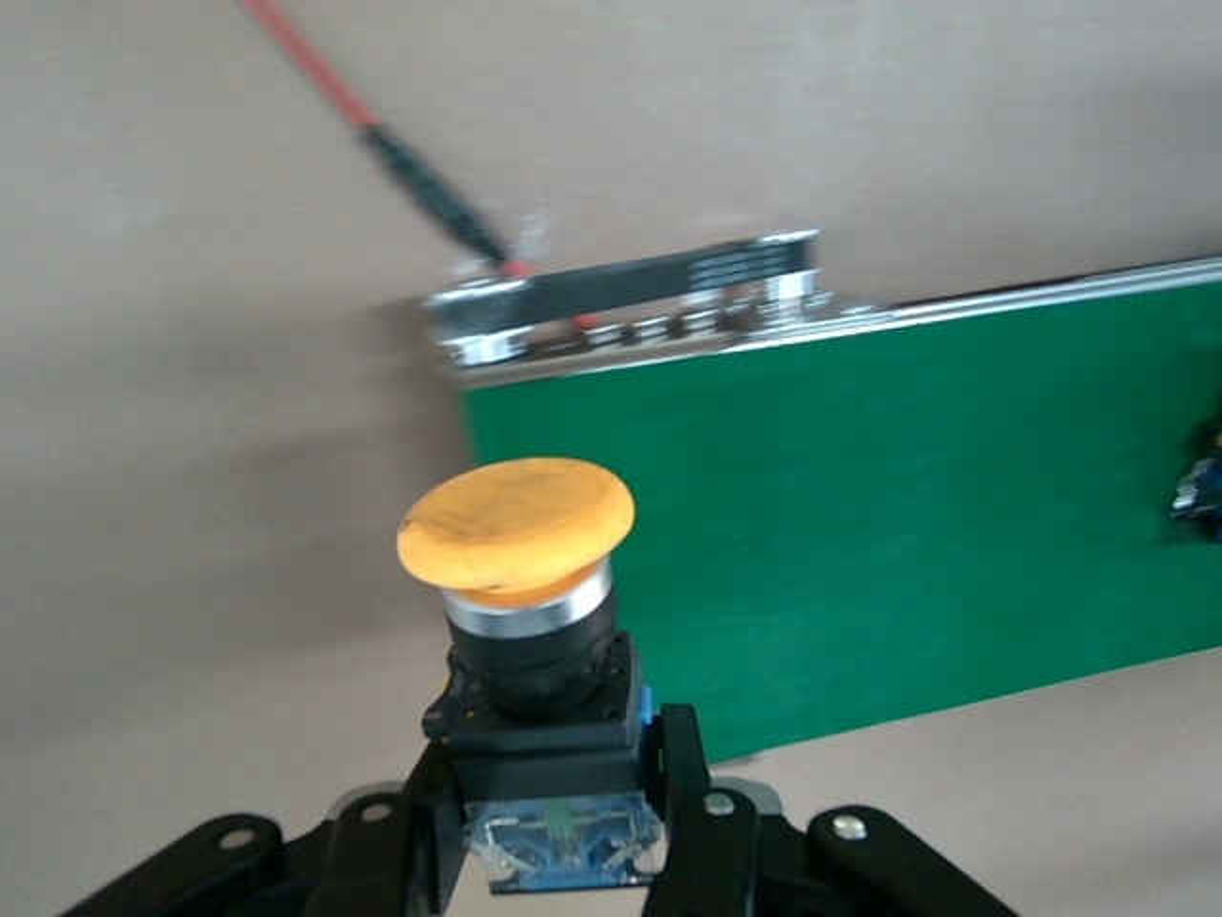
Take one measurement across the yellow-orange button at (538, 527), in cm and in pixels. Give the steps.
Physical size ≈ 3.6 cm
Endpoints: (400, 527), (629, 527)
Size in pixels = 629 - 400 = 229 px
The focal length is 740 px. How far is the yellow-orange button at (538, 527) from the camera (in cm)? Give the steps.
Distance = focal length * physical size / size in pixels = 740 * 3.6 / 229 = 11.6 cm
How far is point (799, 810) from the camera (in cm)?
37.8
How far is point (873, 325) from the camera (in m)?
0.221
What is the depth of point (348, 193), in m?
0.244
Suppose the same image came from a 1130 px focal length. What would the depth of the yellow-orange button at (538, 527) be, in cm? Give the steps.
Distance = focal length * physical size / size in pixels = 1130 * 3.6 / 229 = 17.8 cm
